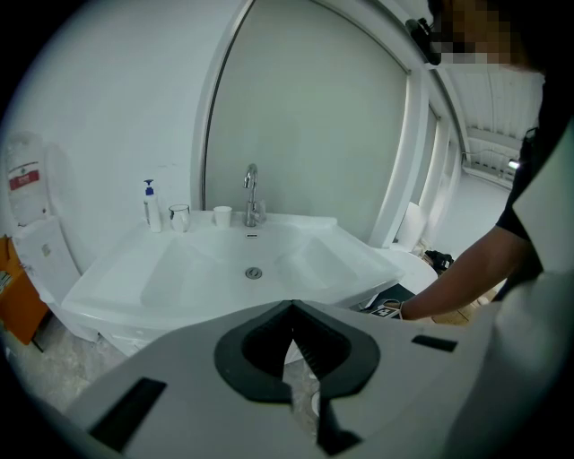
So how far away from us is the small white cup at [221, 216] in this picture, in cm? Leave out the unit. 50
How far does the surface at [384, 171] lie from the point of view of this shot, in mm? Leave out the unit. 1081
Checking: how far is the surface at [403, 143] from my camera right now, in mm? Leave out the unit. 980
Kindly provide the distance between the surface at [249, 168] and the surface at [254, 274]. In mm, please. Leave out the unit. 399
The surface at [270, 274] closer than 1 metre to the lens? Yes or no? yes
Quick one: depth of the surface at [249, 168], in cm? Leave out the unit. 40
